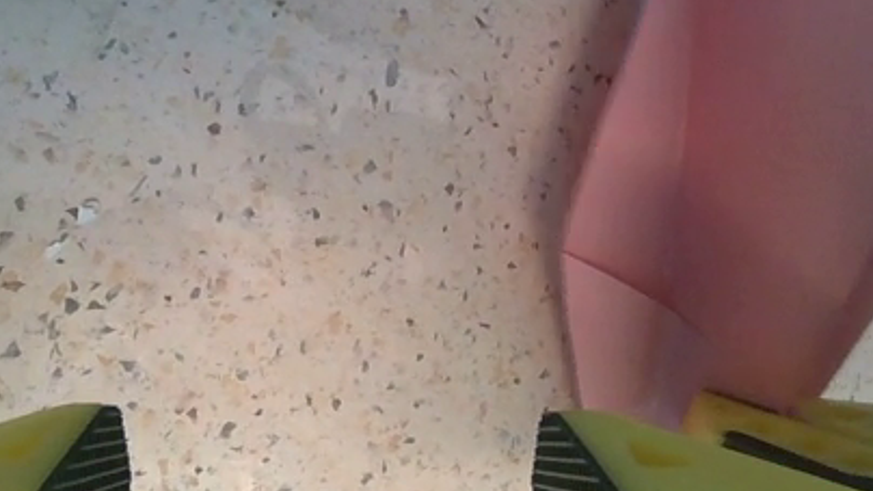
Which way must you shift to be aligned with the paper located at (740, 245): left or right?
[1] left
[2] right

2

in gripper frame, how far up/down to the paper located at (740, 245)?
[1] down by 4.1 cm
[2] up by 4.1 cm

1

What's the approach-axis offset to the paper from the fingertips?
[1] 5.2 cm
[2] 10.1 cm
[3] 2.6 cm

2

